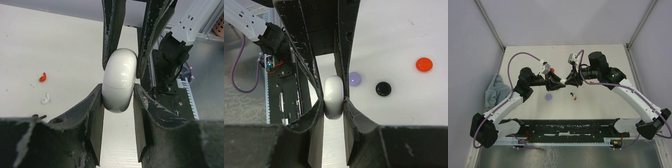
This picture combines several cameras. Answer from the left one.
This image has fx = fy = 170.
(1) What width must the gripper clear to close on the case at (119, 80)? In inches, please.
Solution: 0.8 inches
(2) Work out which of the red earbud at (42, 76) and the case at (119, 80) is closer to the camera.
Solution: the case
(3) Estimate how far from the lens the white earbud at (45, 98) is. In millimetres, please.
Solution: 431 millimetres
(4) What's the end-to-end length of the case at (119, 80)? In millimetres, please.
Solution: 46 millimetres
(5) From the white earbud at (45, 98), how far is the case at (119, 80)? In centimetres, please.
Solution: 38.3 centimetres
